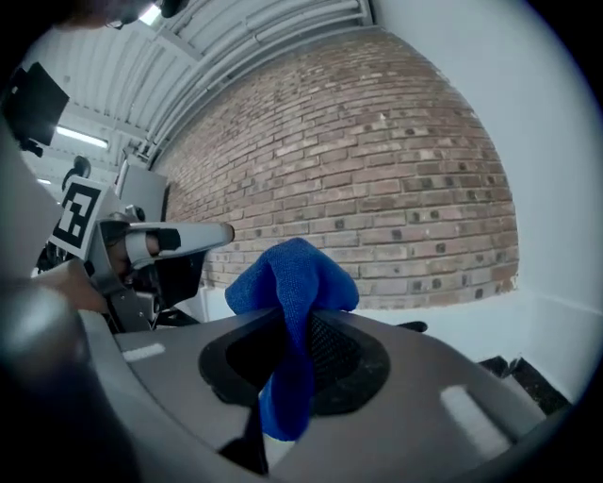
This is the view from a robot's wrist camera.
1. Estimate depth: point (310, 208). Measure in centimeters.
54.9
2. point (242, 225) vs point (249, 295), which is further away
point (242, 225)
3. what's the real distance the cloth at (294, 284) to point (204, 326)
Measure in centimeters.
6.2
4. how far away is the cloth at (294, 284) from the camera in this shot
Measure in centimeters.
9.8
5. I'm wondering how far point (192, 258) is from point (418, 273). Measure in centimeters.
56.7
